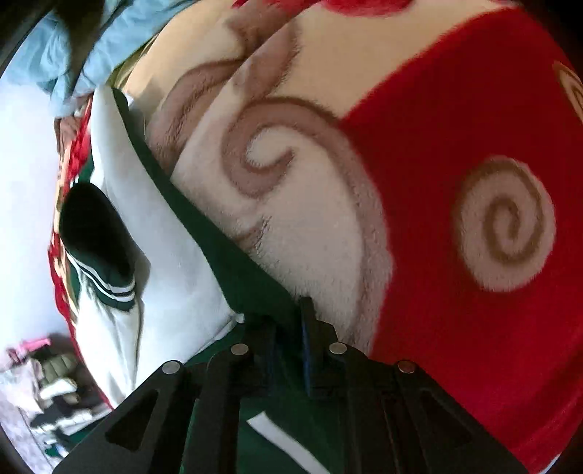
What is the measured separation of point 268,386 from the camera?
0.207ft

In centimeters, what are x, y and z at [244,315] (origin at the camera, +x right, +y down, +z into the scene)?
(-2.2, 3.2, 10.0)

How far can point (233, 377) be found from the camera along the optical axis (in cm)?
6.3

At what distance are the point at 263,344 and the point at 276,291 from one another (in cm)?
2.9

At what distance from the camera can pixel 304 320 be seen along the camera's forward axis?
0.092 meters

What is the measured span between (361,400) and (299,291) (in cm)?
6.6

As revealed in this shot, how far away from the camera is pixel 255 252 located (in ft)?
0.380

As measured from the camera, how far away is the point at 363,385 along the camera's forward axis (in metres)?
0.057

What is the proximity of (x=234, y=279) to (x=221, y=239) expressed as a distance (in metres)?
0.025

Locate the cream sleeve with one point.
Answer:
(171, 263)

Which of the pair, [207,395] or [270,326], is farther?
[270,326]

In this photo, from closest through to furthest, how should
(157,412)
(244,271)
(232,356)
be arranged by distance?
(157,412) → (232,356) → (244,271)

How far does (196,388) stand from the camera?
0.062 metres

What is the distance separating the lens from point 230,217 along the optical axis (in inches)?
4.69

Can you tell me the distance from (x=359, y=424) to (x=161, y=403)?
0.056 metres

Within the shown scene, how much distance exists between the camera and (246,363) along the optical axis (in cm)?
7.1

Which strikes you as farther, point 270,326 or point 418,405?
point 270,326

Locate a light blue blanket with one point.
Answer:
(114, 49)

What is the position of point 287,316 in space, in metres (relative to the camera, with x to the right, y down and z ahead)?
(-0.002, 0.031, 0.099)

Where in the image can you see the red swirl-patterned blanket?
[474,219]
